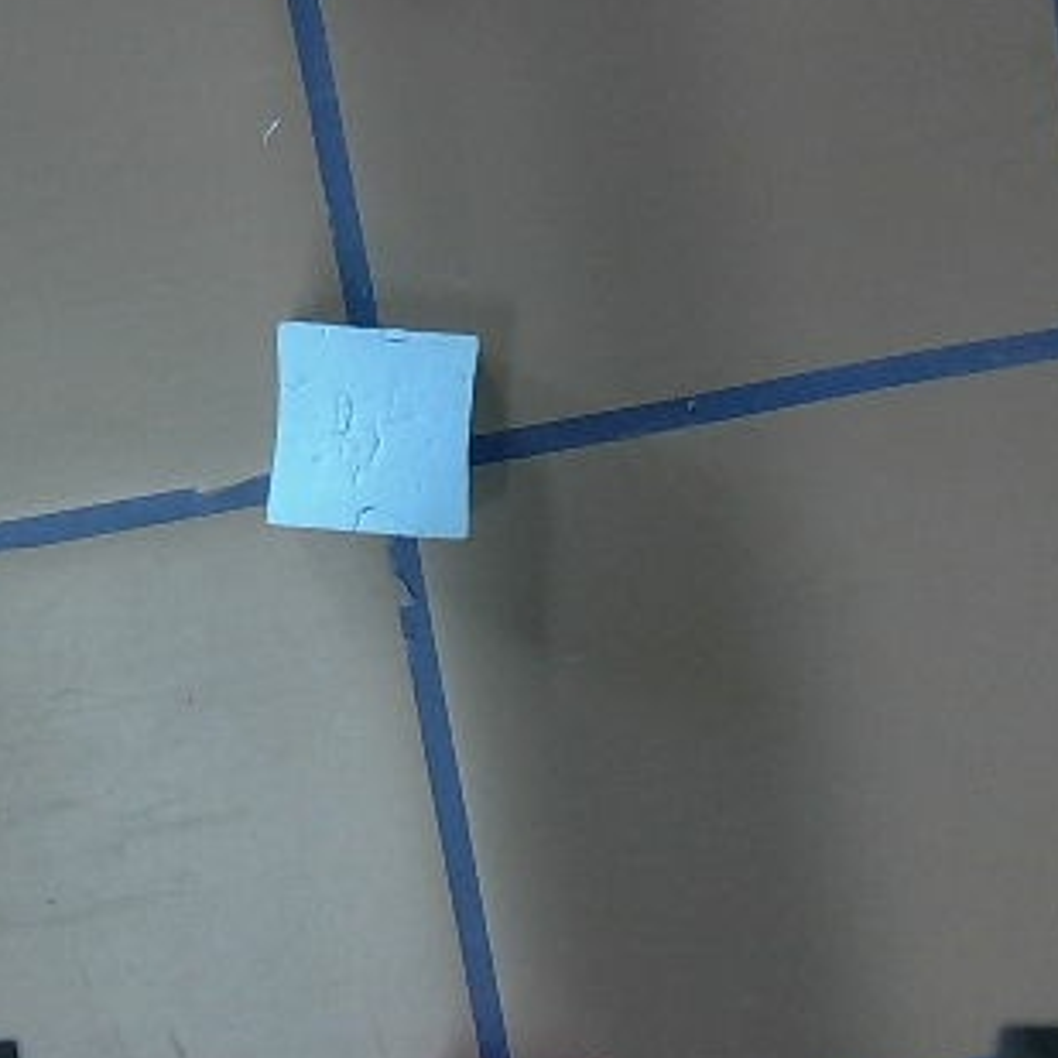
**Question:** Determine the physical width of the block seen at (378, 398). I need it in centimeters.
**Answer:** approx. 5.5 cm

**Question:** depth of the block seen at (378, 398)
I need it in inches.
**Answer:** approx. 18.3 in

